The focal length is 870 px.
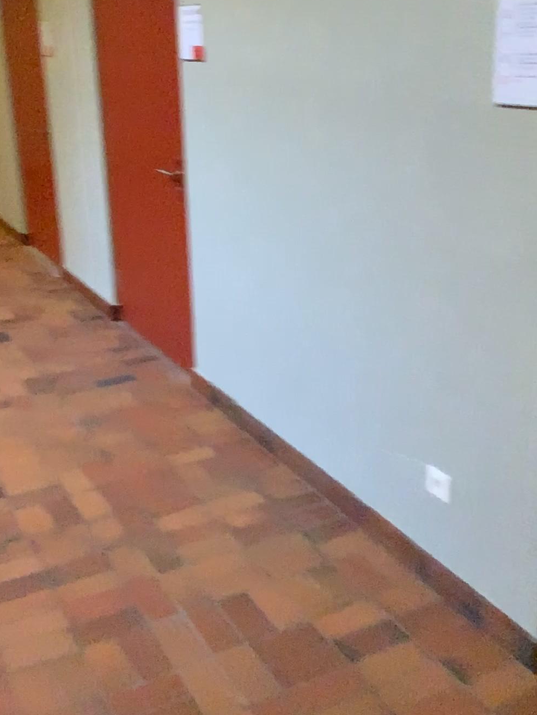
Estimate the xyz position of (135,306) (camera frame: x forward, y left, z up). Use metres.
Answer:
(4.41, 0.68, 0.26)

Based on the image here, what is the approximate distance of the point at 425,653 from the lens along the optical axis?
93.4 inches

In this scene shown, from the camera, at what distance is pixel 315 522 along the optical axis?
296 centimetres

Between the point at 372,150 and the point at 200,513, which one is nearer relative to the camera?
the point at 372,150

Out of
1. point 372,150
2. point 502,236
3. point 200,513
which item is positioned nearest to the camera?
point 502,236

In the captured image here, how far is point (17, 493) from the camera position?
10.4 feet

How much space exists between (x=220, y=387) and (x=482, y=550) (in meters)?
1.72

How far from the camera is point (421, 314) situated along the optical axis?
2.44 meters

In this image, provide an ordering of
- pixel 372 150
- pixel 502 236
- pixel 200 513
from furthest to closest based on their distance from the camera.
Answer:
pixel 200 513 > pixel 372 150 > pixel 502 236

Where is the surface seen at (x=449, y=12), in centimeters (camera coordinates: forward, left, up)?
(211, -45, 85)

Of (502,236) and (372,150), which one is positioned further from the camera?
(372,150)

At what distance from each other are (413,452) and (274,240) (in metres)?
0.99

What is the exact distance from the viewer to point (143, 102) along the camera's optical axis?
3912 mm

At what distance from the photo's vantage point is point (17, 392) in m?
4.05

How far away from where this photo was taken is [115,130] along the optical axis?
13.8 ft

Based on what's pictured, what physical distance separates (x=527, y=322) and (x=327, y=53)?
1.10 meters

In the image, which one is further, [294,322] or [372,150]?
[294,322]

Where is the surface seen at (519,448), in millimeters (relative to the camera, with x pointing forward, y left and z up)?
(2233, -631, -228)

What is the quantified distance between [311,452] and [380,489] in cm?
47

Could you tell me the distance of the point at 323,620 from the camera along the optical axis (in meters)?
2.50

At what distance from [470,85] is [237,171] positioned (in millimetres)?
1372

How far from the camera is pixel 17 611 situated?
100.0 inches

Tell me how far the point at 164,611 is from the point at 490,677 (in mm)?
901
